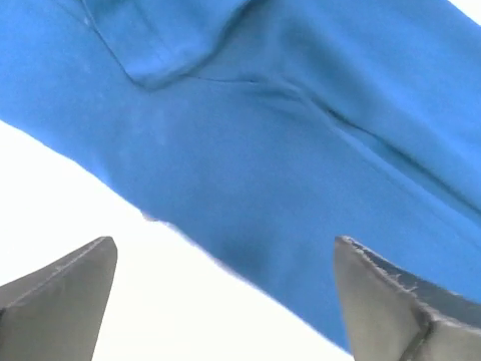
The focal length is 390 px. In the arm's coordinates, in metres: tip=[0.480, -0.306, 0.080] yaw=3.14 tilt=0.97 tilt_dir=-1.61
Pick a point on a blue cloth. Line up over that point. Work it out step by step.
Blue cloth: pixel (280, 94)
Spot straight below the gripper: (220, 240)
Gap right in the image ~ 0.033 m
Gap up in the image ~ 0.082 m
Image right, in the arm's axes = (cos(yaw), sin(yaw)) = (cos(3.14), sin(3.14)) = (-1.000, 0.002)
Image up, in the arm's axes = (-sin(yaw), cos(yaw)) = (-0.002, -1.000)
Move = gap right * image right + gap up * image up = 0.033 * (-1.000, 0.002) + 0.082 * (-0.002, -1.000) = (-0.033, -0.082) m
Goal = tip + move = (0.480, -0.306) + (-0.033, -0.082) = (0.447, -0.388) m
Length of the move = sqrt((-0.033)**2 + (-0.082)**2) = 0.088 m
Lined up already (within 0.02 m)? 0.088 >= 0.02, so no
